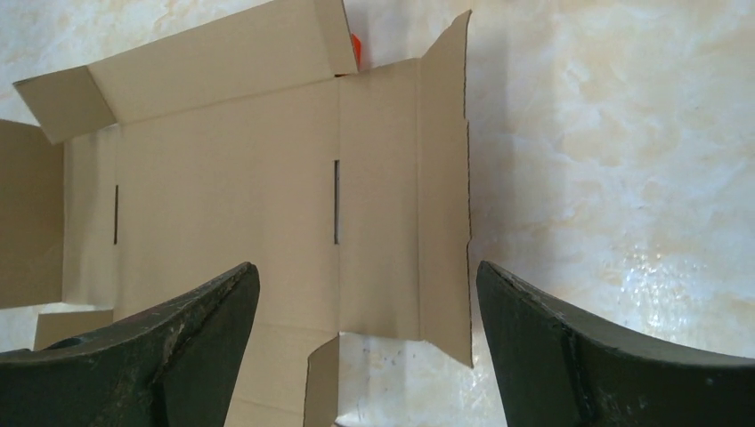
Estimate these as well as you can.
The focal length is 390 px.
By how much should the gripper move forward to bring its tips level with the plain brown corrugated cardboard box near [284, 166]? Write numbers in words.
Fourteen centimetres

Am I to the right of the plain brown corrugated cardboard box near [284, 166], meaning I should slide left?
Yes

